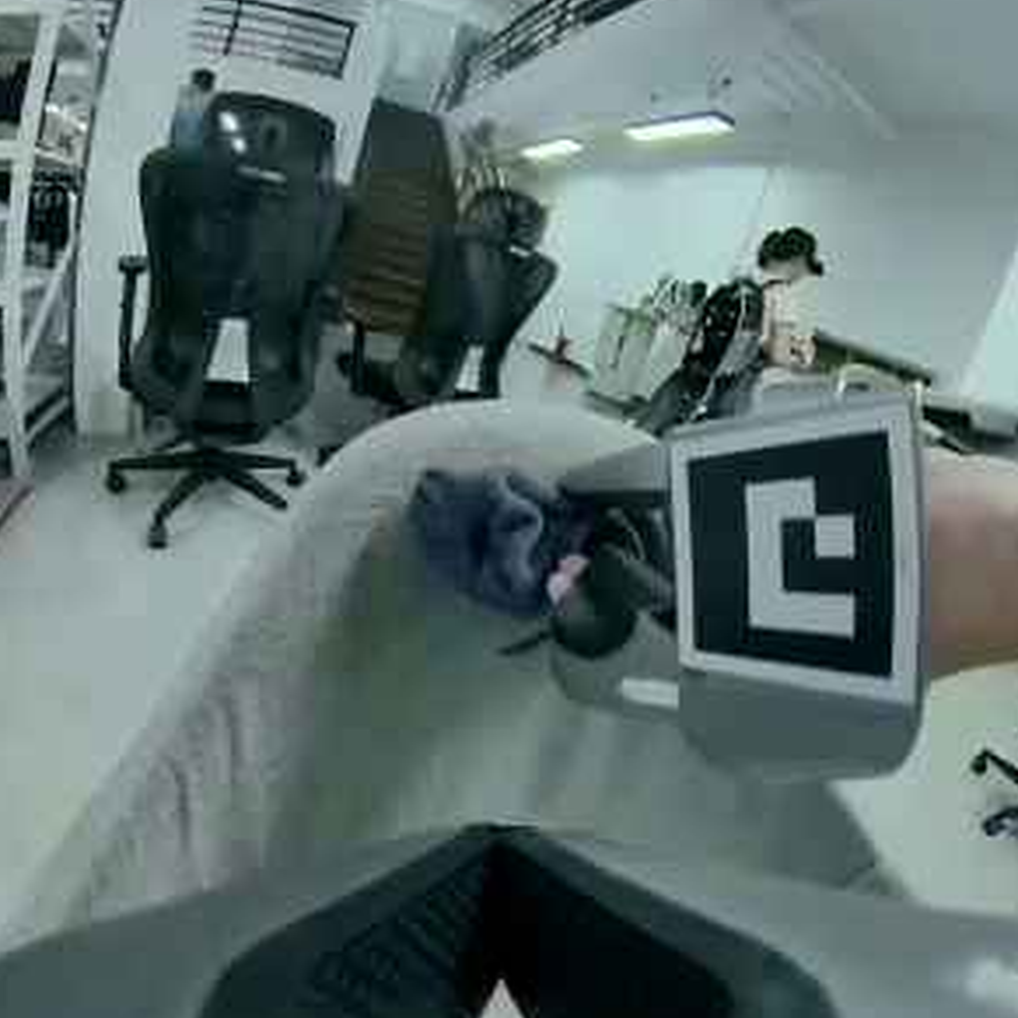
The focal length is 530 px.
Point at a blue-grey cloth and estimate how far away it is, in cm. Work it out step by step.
Position in the image: (495, 533)
Endpoints: (413, 492), (557, 564)
Apparent size = sqrt((557 - 413)^2 + (564 - 492)^2) = 161 px
True size ≈ 6.8 cm
Depth = focal length * true size / apparent size = 530 * 6.8 / 161 = 22.4 cm
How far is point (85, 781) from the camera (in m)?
0.743
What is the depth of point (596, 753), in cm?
32.4
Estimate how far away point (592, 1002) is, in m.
0.075
